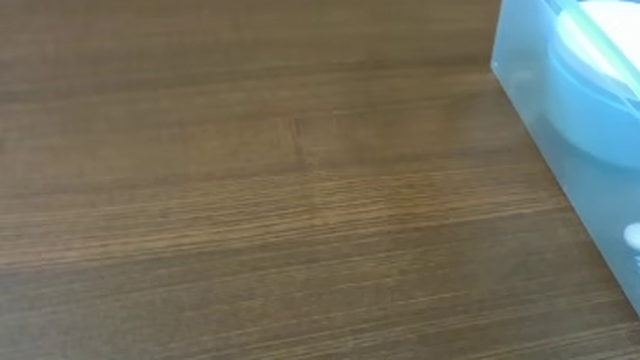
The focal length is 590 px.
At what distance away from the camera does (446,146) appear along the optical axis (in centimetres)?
36.3

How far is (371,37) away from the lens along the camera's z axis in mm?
458

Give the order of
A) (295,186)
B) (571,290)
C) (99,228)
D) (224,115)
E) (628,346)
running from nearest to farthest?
(628,346), (571,290), (99,228), (295,186), (224,115)

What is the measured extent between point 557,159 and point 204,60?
9.57 inches

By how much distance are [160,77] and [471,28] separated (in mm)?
245

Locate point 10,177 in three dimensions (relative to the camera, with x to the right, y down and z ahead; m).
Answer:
(-0.160, -0.001, 0.328)

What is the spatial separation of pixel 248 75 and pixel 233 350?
21.0cm

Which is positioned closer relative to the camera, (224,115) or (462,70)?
(224,115)

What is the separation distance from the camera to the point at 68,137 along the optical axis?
1.161 feet

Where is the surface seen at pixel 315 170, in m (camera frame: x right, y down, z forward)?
(-0.002, -0.005, 0.342)

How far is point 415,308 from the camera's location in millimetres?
272

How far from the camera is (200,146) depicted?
353 millimetres

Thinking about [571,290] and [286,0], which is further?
[286,0]

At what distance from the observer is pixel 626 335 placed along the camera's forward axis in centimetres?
26.2

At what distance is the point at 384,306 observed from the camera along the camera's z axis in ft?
0.89

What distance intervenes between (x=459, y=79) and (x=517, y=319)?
0.21 metres

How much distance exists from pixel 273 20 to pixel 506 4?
6.98 inches

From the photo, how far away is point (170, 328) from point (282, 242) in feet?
0.22

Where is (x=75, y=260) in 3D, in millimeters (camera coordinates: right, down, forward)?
(-112, 38, 287)

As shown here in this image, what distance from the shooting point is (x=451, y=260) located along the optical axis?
0.29 meters

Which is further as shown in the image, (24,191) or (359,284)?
(24,191)

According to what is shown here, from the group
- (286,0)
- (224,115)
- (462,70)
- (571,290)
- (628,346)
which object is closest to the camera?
(628,346)

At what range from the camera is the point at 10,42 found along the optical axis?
425mm
